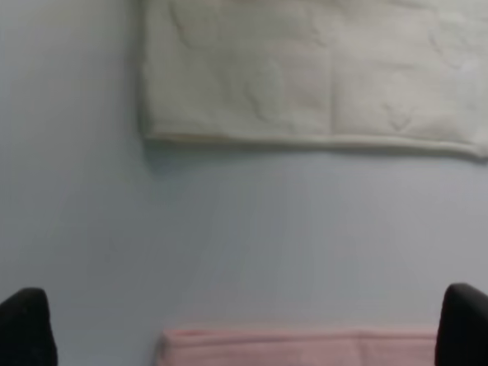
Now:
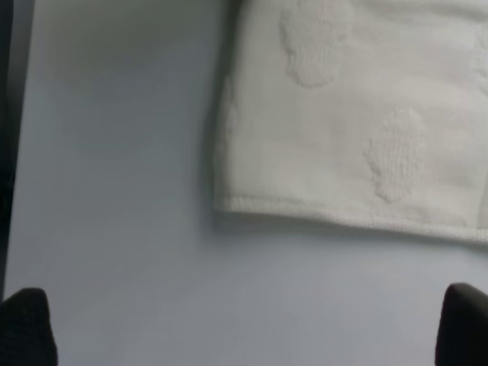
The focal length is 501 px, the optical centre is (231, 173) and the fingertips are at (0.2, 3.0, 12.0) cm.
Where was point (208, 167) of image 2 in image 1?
[137, 115]
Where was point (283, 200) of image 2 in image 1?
[192, 124]
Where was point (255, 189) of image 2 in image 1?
[170, 117]
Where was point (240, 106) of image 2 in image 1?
[151, 64]
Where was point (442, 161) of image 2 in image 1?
[298, 92]
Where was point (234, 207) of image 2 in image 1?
[157, 130]
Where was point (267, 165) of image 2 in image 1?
[177, 102]
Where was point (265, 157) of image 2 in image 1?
[174, 96]
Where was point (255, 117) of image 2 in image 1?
[162, 70]
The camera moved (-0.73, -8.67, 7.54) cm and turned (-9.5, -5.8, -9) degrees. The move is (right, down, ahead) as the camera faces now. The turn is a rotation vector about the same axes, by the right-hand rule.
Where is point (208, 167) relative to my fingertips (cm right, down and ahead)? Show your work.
Same point in image 1: (137, 115)
Lens distortion: small
Without the rotation = (137, 115) rotated by (9.5, 5.8, 9) degrees = (203, 19)
Parallax in y = 19 - 167 = -148 px
Pixels from centre = 19 - 173 = -154 px
Depth = (focal length * move down - pixels from centre * move ahead) / parallax = (501 * (-8.67) - (-154) * 7.54) / (-148) = (-4343.67 - (-1161.16)) / (-148) = -3182.51 / (-148) = 21.5 cm
Right of the camera = (x - centre x) * depth / focal length = (208 - 231) * 21.5 / 501 = -1.0 cm
Down from the camera = (y - centre y) * depth / focal length = (167 - 173) * 21.5 / 501 = -0.3 cm
Offset = (right, down, depth) - fingertips = (-1.0, -0.3, 21.5) - (0.2, 3.0, 12.0) = (-1.2, -3.3, 9.5) cm
Between the fingers? no
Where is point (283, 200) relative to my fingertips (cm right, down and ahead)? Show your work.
Same point in image 1: (192, 124)
Lens distortion: small
Without the rotation = (192, 124) rotated by (9.5, 5.8, 9) degrees = (257, 37)
Parallax in y = 37 - 200 = -163 px
Pixels from centre = 37 - 173 = -136 px
Depth = (focal length * move down - pixels from centre * move ahead) / parallax = (501 * (-8.67) - (-136) * 7.54) / (-163) = (-4343.67 - (-1025.44)) / (-163) = -3318.23 / (-163) = 20.4 cm
Right of the camera = (x - centre x) * depth / focal length = (283 - 231) * 20.4 / 501 = 2.1 cm
Down from the camera = (y - centre y) * depth / focal length = (200 - 173) * 20.4 / 501 = 1.1 cm
Offset = (right, down, depth) - fingertips = (2.1, 1.1, 20.4) - (0.2, 3.0, 12.0) = (1.9, -1.9, 8.4) cm
Between the fingers? no
